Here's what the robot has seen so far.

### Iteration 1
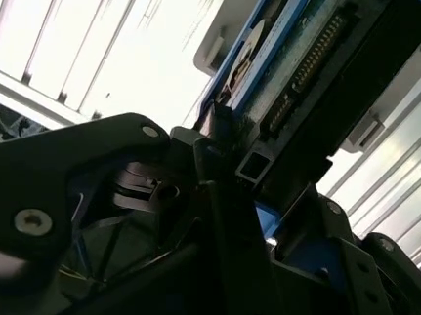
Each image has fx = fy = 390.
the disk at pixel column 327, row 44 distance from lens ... 4.2 inches

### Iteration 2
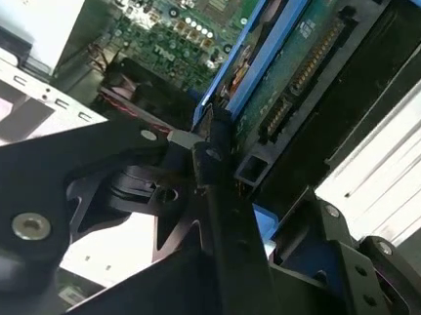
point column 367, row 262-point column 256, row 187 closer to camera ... point column 367, row 262
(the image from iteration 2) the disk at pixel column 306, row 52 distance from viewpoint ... 4.6 inches

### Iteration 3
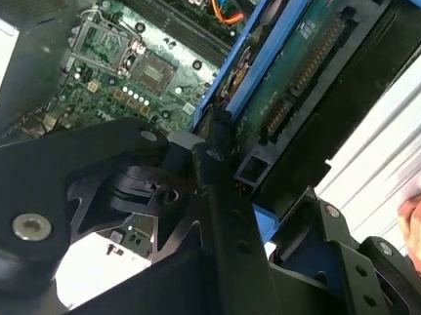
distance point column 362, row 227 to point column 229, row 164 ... 19.5 inches
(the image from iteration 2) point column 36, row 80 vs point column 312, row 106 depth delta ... 8.6 inches
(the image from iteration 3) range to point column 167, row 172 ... 4.7 inches
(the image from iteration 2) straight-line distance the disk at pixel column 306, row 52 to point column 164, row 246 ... 2.8 inches
